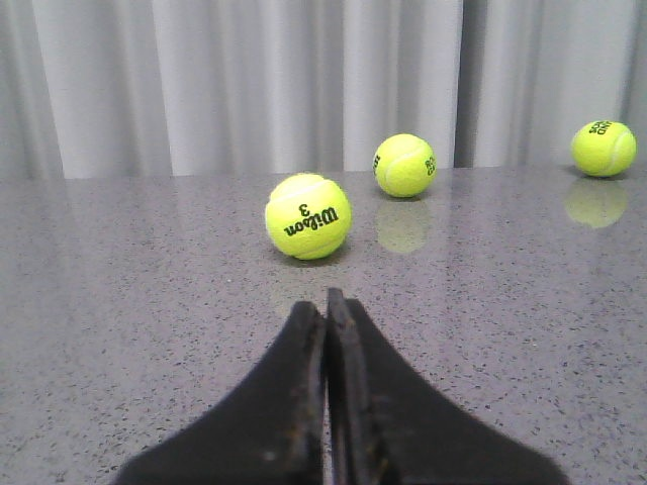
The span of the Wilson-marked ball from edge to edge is 6.6 centimeters.
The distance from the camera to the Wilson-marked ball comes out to 36.5 centimeters.
